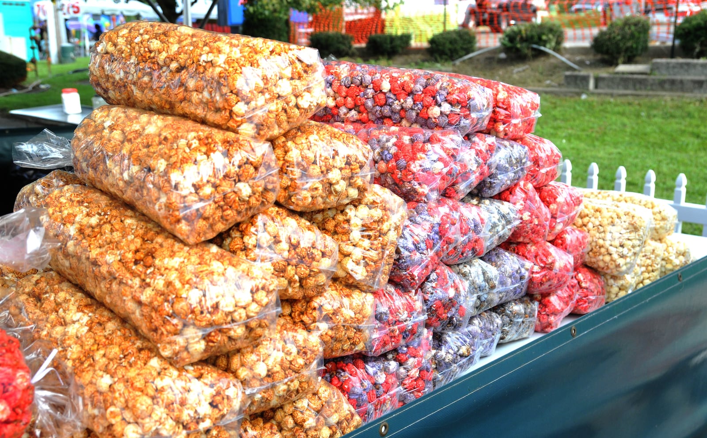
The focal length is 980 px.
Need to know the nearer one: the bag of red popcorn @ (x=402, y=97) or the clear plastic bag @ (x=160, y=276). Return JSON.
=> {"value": "clear plastic bag"}
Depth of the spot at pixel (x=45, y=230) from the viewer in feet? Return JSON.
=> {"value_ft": 5.5}
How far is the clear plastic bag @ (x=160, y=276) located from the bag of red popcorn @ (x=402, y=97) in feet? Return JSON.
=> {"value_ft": 2.3}
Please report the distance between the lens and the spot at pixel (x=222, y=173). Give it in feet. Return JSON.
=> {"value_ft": 5.1}
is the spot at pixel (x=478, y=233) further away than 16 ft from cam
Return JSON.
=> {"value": false}
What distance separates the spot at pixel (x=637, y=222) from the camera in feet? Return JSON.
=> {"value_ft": 7.5}
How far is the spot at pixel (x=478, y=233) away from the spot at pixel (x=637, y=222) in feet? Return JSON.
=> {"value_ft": 1.6}
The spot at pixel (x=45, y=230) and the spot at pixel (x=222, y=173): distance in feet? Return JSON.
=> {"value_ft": 1.2}
